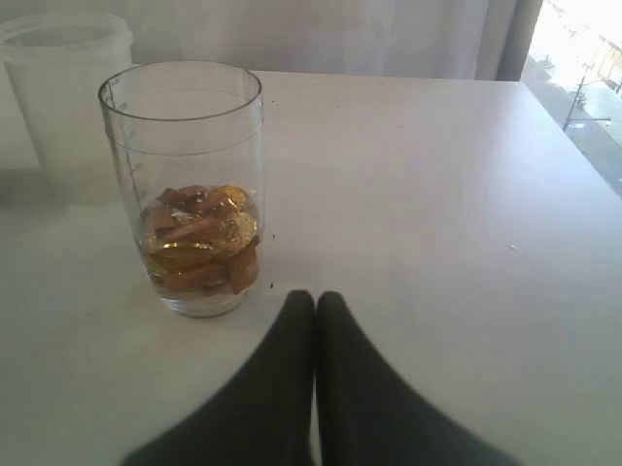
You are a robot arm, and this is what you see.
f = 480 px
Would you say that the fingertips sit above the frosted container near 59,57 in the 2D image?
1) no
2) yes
1
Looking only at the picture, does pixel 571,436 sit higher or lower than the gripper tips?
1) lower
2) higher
1
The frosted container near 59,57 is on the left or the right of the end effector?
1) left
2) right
1
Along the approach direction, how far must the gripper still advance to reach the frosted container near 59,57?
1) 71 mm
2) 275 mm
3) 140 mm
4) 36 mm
2
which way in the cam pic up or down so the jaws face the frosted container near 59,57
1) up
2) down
1
